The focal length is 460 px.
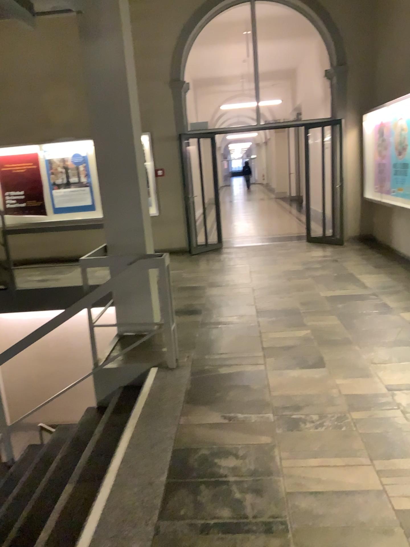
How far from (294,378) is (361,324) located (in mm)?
1242

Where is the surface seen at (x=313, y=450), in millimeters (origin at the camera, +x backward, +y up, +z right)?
(-2406, -969, 581)

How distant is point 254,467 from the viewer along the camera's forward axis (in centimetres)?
231

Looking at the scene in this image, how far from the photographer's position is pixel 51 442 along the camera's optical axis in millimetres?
3541

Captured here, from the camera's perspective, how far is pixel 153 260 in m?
3.67

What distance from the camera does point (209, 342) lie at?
4059 mm

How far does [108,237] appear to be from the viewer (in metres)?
4.21

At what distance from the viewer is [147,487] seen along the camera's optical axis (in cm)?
223

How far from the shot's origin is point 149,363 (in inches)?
147

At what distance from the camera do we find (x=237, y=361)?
362 cm

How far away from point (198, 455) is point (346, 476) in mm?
759

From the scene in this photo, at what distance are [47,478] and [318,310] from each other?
2922mm

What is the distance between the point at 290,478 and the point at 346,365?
4.49ft

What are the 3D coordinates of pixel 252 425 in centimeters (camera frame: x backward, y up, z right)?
(-270, -93, 28)

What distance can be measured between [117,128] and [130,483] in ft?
9.53

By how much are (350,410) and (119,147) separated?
2837mm

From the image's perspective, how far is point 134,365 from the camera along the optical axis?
3756 mm

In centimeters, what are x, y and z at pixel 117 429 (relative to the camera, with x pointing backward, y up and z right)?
(-305, -109, -58)
